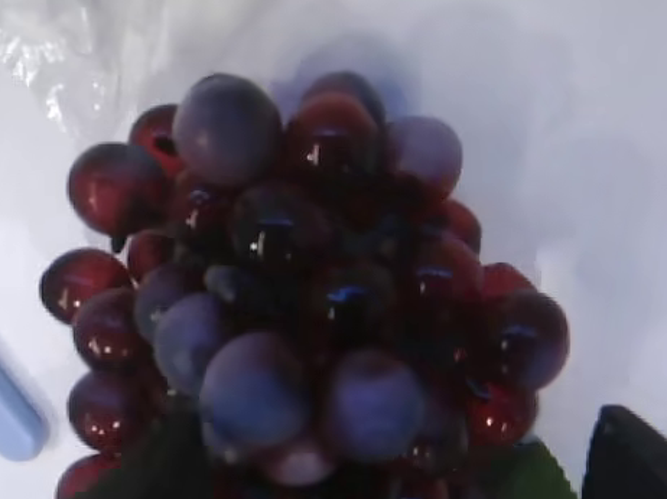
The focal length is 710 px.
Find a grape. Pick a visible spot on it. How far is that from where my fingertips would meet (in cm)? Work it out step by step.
Where the fingertips would meet: at (394, 428), depth ≈ 12.1 cm
Grape: at (227, 120), depth ≈ 12.4 cm
Forward = object depth - fingertip depth = 12.4 - 12.1 = 0.3 cm
Right of the fingertips ≈ -2.9 cm
Down from the fingertips ≈ -5.3 cm
Total distance = sqrt(forward^2 + right^2 + down^2) = sqrt(0.3^2 + (-2.9)^2 + (-5.3)^2) = 6.0 cm
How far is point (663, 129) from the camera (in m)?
0.159
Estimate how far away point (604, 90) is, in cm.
15.8
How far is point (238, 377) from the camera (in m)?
0.114
